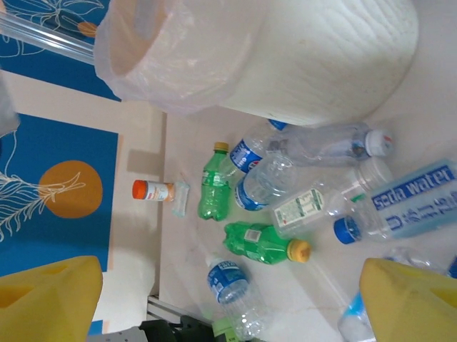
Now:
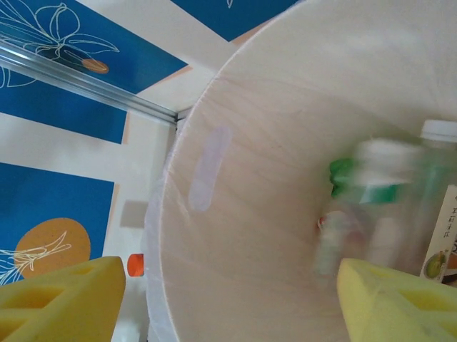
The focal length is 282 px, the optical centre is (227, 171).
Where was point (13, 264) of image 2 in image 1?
[38, 195]
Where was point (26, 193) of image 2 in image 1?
[43, 138]
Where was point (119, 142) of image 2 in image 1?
[119, 100]
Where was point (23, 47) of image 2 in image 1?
[31, 20]
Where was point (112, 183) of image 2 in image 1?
[116, 134]
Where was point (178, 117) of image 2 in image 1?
hidden
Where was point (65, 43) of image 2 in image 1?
[61, 8]
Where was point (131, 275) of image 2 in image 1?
[134, 197]
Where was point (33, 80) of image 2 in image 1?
[42, 49]
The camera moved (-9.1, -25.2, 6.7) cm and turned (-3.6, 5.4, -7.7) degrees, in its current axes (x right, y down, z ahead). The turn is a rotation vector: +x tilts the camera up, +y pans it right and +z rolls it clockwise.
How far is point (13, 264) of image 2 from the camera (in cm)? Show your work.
Match in image 1: (38, 195)
Lens distortion: small
Without the rotation = (38, 195) rotated by (3.6, -5.4, 7.7) degrees = (-4, 149)
Parallax in y = 149 - 264 = -115 px
Pixels from centre = 149 - 171 = -22 px
Depth = (focal length × move down - pixels from centre × move ahead) / parallax = (282 × (-25.2) - (-22) × 6.7) / (-115) = (-7106.4 - (-147.4)) / (-115) = -6959 / (-115) = 60.5 cm
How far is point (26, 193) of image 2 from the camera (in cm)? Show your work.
Match in image 1: (43, 138)
Lens distortion: small
Without the rotation = (43, 138) rotated by (3.6, -5.4, 7.7) degrees = (8, 89)
Parallax in y = 89 - 193 = -104 px
Pixels from centre = 89 - 171 = -82 px
Depth = (focal length × move down - pixels from centre × move ahead) / parallax = (282 × (-25.2) - (-82) × 6.7) / (-104) = (-7106.4 - (-549.4)) / (-104) = -6557 / (-104) = 63.0 cm
